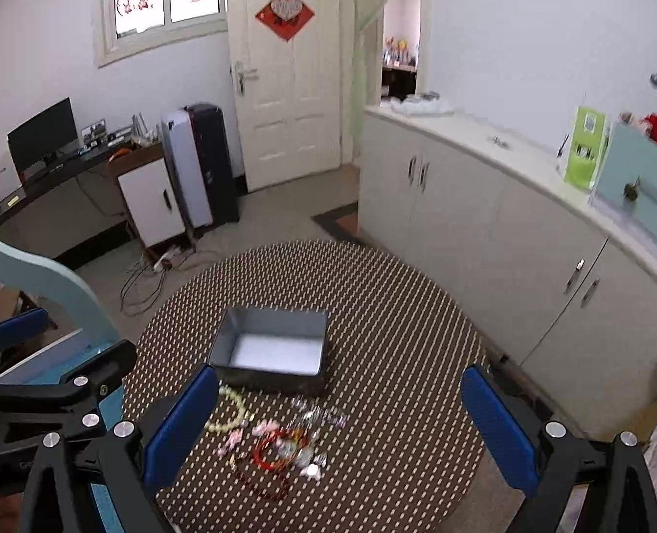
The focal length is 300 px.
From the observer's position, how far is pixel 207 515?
0.765 ft

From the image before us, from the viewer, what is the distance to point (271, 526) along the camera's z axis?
231 millimetres

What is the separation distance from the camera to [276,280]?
0.516 meters

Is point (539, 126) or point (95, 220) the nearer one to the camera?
point (539, 126)

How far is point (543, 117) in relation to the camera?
918 millimetres

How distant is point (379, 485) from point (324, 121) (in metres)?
2.371

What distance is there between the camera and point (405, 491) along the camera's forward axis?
259 millimetres

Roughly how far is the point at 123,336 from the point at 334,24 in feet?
7.928

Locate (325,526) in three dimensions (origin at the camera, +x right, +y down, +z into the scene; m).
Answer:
(-0.006, 0.278, 0.232)

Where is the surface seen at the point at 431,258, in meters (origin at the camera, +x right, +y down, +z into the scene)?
(0.444, -0.039, 1.250)

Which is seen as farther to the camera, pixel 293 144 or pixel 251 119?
pixel 293 144

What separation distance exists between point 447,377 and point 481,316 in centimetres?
85.3

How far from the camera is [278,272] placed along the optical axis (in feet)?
1.748

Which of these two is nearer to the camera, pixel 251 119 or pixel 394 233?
pixel 394 233

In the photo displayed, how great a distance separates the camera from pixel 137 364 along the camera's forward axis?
38.6 cm

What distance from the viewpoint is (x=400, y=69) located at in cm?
297.4

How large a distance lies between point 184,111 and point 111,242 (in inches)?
42.87
